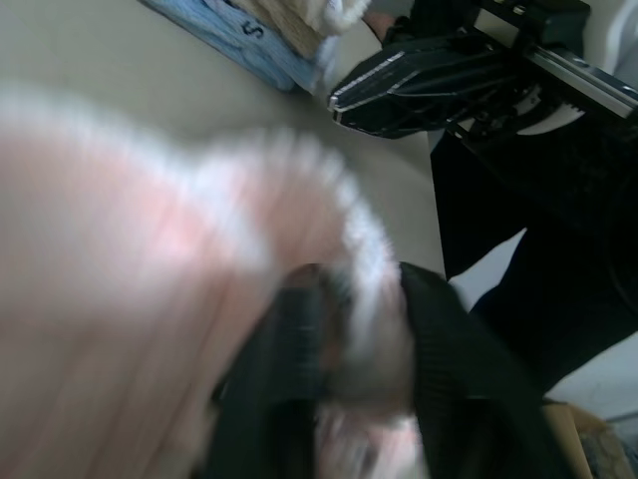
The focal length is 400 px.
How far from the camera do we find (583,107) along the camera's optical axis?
13.9cm

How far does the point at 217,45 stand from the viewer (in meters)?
0.266

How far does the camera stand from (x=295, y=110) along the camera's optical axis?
0.918ft

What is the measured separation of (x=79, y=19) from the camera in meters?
0.203

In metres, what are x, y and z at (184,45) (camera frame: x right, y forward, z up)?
(-0.086, 0.247, 0.125)

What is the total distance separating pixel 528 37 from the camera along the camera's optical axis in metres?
0.141

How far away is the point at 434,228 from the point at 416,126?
6.56 inches

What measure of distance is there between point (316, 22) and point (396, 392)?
24.6 cm

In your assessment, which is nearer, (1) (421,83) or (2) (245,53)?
(1) (421,83)

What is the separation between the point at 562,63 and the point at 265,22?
193mm

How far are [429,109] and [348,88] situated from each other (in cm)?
3.3

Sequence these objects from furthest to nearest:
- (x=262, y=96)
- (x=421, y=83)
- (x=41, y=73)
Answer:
(x=262, y=96), (x=41, y=73), (x=421, y=83)

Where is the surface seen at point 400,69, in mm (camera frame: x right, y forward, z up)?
(26, 127, 56)

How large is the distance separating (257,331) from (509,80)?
139 millimetres

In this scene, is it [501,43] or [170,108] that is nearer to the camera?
[501,43]

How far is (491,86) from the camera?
14.5 cm

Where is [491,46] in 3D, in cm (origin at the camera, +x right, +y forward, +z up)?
(6.5, 14.7, 7.4)

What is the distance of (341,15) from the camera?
247 mm

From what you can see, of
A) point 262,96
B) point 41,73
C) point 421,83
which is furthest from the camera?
point 262,96

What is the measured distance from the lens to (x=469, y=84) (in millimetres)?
138

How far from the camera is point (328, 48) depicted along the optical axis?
0.285 meters

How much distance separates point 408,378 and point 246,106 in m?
0.215

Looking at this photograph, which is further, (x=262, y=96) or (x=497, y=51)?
(x=262, y=96)
